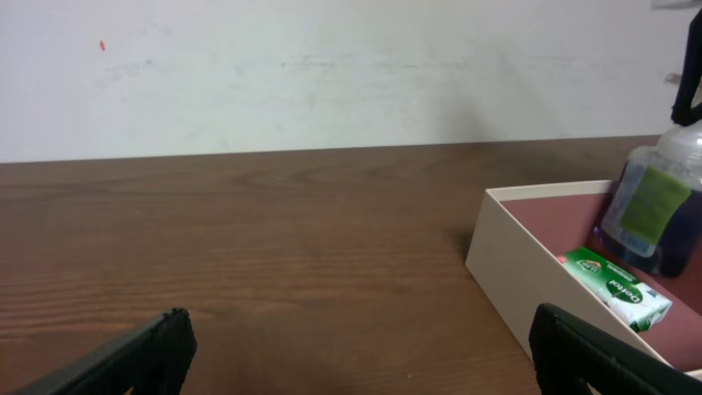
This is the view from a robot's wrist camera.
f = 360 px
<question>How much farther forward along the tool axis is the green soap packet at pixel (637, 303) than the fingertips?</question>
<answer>0.148m</answer>
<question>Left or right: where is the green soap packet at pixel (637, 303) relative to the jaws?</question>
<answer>Right</answer>
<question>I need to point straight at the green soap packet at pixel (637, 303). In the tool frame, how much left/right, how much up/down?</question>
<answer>Right by 0.230m / down by 0.130m</answer>
